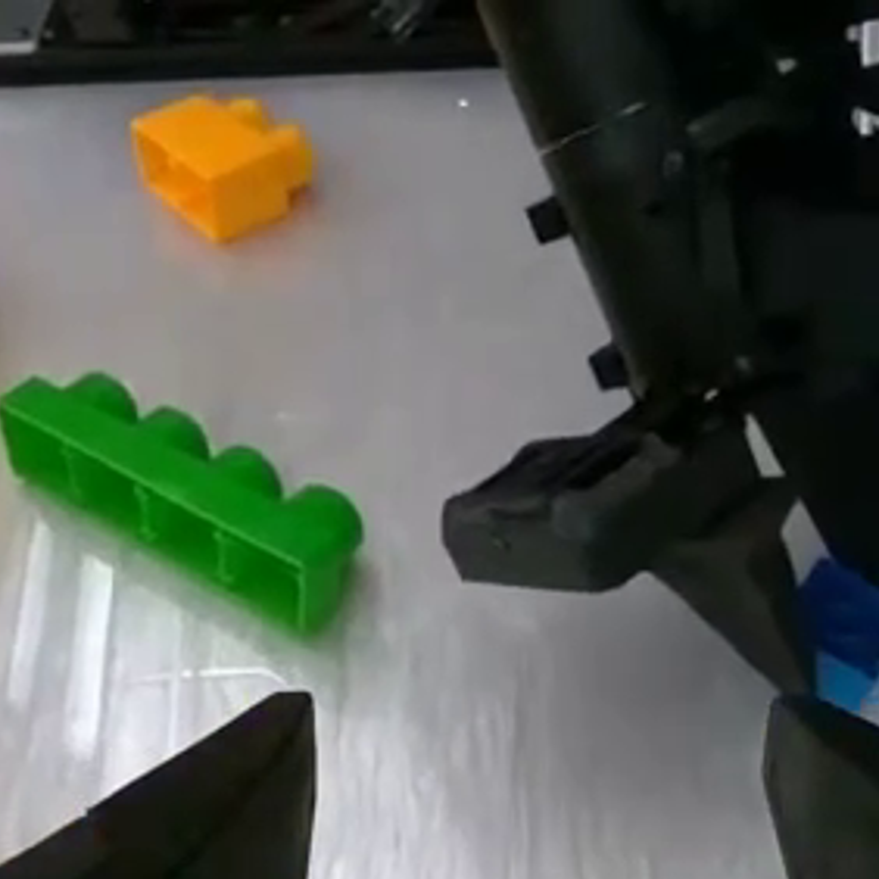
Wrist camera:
Input: For an observer opposite the camera and looking at it, does the small blue block at column 858, row 618 appear to the right of the chunky orange block at column 229, row 160?
Output: no
Input: A bar sliding in from the left side of the image would reach which one last, the small blue block at column 858, row 618 or the chunky orange block at column 229, row 160?
Output: the small blue block
